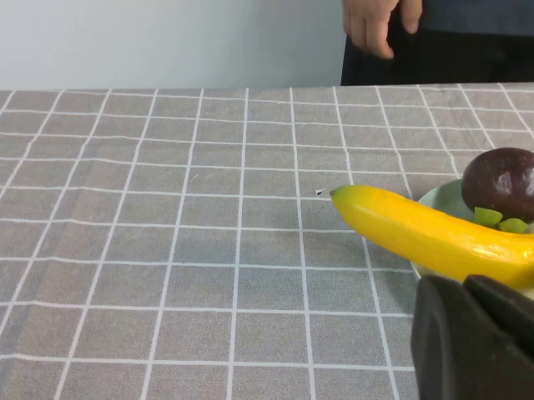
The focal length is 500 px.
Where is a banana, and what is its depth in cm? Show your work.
Location: (417, 237)
Opposite edges: (424, 266), (440, 212)
Span in the image = √((440 − 424)² + (266 − 212)²) = 56 px
Physical span ≈ 3.8 cm
Depth = focal length × physical span ÷ span in the image = 500 × 3.8 ÷ 56 = 33.9 cm
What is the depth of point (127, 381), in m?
0.295
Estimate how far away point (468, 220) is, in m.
0.398
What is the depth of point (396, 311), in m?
0.343
